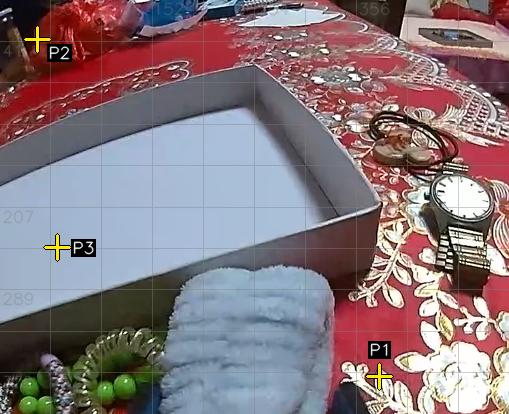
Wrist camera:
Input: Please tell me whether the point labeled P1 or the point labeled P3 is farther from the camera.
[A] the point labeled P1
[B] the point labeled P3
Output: B
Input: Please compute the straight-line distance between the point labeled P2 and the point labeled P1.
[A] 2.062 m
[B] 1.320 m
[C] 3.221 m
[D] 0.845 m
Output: D
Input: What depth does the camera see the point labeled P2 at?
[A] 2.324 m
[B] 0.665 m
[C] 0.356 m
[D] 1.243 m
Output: B
